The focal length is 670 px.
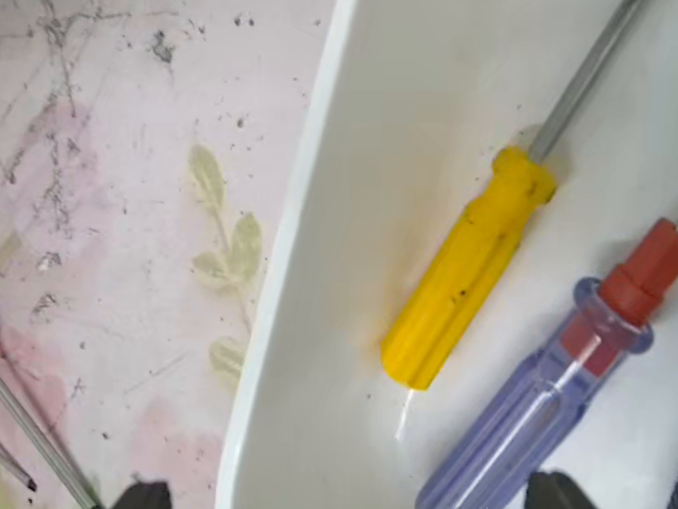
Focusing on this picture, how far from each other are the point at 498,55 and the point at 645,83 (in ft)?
0.131

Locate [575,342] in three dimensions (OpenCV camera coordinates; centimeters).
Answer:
(5.8, 1.9, 17.0)

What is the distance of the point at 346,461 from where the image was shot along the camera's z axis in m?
0.218

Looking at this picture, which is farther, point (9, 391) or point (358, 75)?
point (9, 391)

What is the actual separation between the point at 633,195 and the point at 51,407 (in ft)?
0.857

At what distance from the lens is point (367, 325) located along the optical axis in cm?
20.2

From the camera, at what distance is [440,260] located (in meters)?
0.187

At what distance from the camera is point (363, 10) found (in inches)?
5.44

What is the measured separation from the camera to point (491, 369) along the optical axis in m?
0.201

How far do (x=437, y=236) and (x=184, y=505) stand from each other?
14.9cm

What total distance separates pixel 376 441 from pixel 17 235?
0.650ft

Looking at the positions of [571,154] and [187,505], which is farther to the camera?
[187,505]

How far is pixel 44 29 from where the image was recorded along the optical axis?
292 mm

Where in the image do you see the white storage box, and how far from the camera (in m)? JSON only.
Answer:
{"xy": [337, 68], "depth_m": 0.140}

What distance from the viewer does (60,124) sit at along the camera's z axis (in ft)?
0.959

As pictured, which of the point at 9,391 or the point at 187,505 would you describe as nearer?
the point at 187,505

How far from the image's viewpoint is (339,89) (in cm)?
14.3

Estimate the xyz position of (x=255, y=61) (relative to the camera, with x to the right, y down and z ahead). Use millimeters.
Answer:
(-30, -66, 233)
